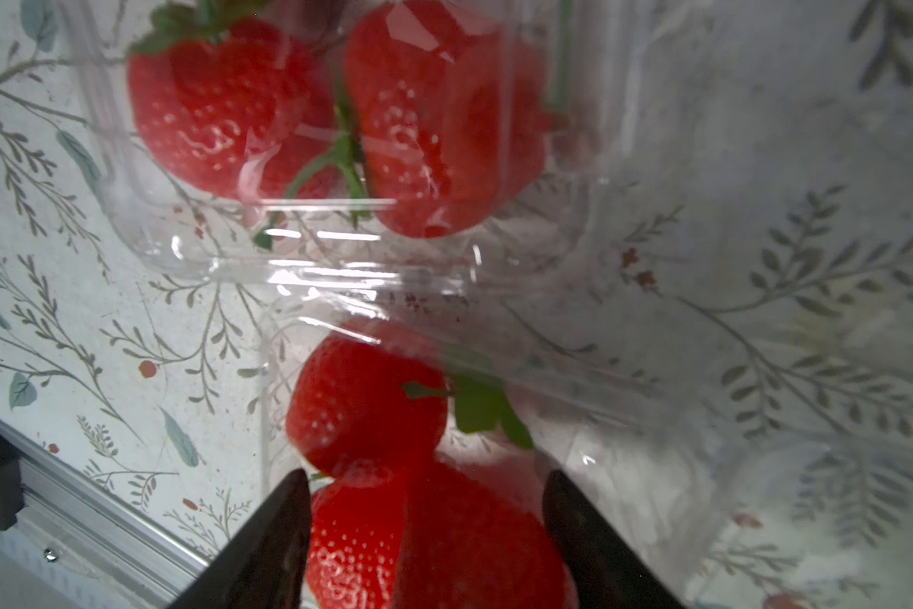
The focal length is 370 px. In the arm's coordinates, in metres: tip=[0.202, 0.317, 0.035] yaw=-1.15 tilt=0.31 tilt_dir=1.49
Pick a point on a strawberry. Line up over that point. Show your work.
Strawberry: at (338, 585)
Where the gripper would land: (454, 424)
Offset right in the image ≈ -0.021 m
Offset up in the image ≈ -0.019 m
Image right, in the arm's axes = (cos(yaw), sin(yaw)) = (cos(-1.15), sin(-1.15)) = (0.408, -0.913)
Image up, in the arm's axes = (-sin(yaw), cos(yaw)) = (0.913, 0.408)
Move = offset right * image right + offset up * image up = -0.021 * (0.408, -0.913) + (-0.019) * (0.913, 0.408) = (-0.026, 0.011) m
Goal = tip + move = (0.202, 0.317) + (-0.026, 0.011) = (0.176, 0.328) m
Distance to move = sqrt((-0.026)^2 + 0.011^2) = 0.028 m
Lined up already (within 0.02 m)? 0.028 >= 0.02, so no
